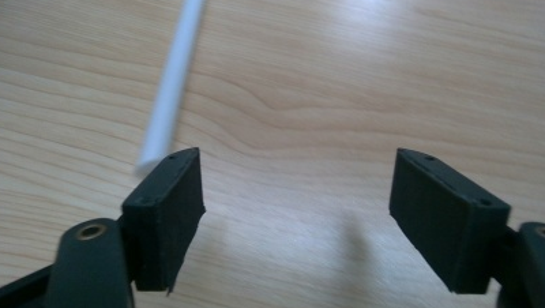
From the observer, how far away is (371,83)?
16.4 centimetres

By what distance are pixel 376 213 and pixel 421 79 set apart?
0.286ft

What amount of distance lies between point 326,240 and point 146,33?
157 millimetres

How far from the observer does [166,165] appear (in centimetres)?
8.4

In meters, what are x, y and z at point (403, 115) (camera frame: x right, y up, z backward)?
(0.069, 0.020, -0.154)

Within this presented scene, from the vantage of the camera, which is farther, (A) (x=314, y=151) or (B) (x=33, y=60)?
(B) (x=33, y=60)

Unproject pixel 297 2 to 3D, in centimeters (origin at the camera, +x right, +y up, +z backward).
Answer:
(1.7, 10.2, -19.7)

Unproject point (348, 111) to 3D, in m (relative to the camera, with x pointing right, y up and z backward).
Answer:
(0.039, 0.022, -0.154)

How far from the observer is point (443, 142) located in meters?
0.147

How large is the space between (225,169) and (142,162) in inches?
1.39

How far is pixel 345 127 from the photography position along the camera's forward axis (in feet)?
0.489

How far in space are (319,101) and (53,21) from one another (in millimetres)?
171

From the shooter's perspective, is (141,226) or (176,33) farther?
(176,33)

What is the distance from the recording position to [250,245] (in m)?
0.120

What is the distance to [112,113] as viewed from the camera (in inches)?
5.80

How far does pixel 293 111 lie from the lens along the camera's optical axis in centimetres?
15.3

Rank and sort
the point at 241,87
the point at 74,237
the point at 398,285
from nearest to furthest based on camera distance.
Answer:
the point at 74,237
the point at 398,285
the point at 241,87

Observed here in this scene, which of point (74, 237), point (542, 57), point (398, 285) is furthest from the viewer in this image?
point (542, 57)

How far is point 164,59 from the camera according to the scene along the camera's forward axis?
167mm

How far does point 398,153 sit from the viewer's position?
9.5 centimetres

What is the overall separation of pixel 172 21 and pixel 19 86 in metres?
0.090

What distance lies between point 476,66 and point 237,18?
0.483ft

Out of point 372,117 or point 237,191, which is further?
point 372,117
